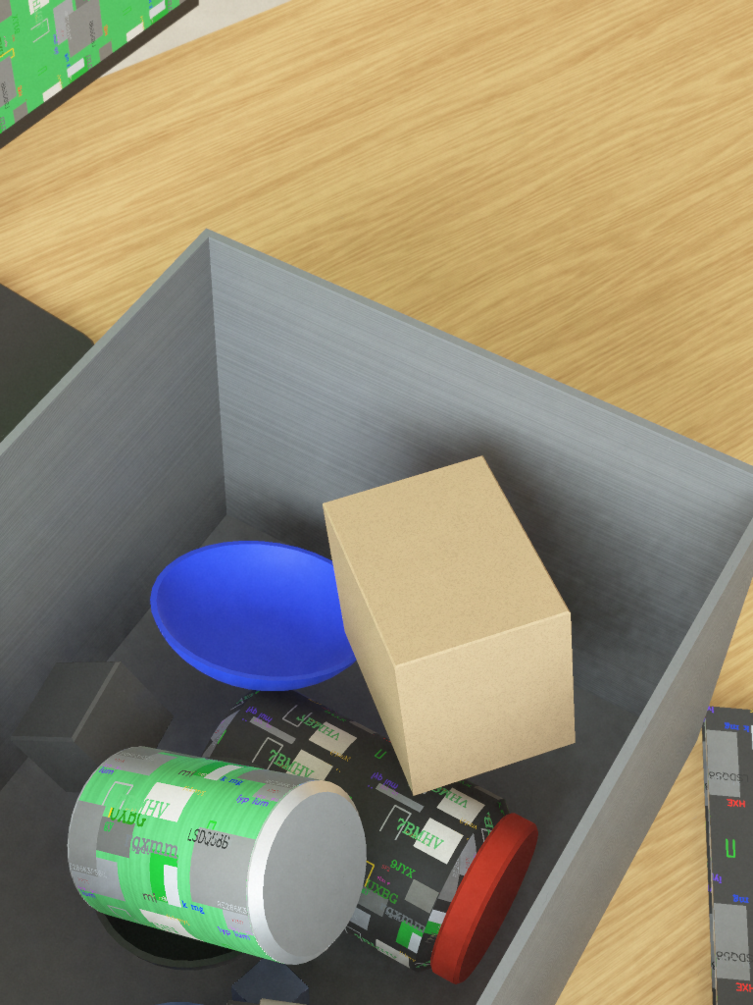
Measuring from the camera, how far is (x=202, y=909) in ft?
2.241

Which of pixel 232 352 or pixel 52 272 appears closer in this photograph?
pixel 232 352

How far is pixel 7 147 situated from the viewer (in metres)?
1.194

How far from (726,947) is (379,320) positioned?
0.344 m

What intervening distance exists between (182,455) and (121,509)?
0.182 feet

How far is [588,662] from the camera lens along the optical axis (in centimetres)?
90.8

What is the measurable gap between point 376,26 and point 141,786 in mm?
754

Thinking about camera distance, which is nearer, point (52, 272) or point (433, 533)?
point (433, 533)

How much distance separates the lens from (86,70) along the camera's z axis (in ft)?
3.402

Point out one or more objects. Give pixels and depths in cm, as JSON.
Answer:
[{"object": "can", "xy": [219, 852], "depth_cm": 67.6}]

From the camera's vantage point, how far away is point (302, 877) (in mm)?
685

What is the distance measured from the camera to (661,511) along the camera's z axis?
0.792 m

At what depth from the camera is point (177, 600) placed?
2.802 ft

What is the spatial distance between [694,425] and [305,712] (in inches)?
14.15

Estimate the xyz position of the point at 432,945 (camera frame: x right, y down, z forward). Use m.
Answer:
(0.025, 0.200, 0.775)

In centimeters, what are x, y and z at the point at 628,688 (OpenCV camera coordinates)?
(13.3, 9.8, 90.5)

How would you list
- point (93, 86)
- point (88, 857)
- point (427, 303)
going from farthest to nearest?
point (93, 86) → point (427, 303) → point (88, 857)

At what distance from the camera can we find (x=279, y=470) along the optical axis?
93.5 centimetres
